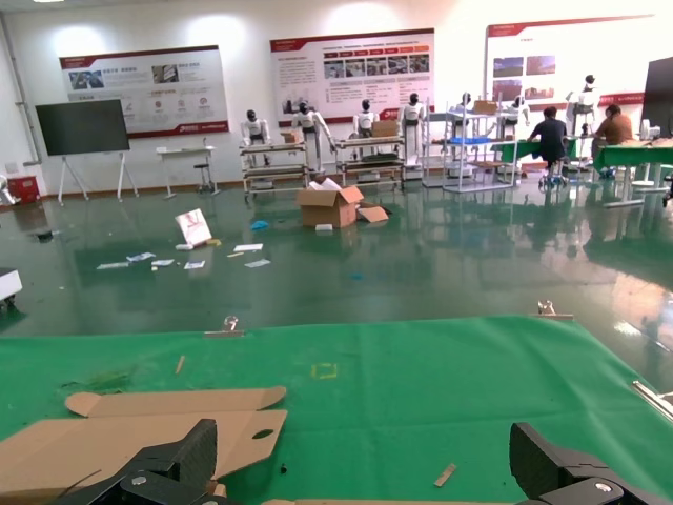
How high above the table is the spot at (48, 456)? About 2.6 centimeters.
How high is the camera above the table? About 34.4 centimeters.
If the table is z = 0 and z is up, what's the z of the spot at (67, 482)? About 4.3 centimeters.
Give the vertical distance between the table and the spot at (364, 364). About 0.0 centimeters.
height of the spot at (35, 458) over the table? About 2.7 centimeters.
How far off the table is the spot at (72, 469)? About 3.4 centimeters.
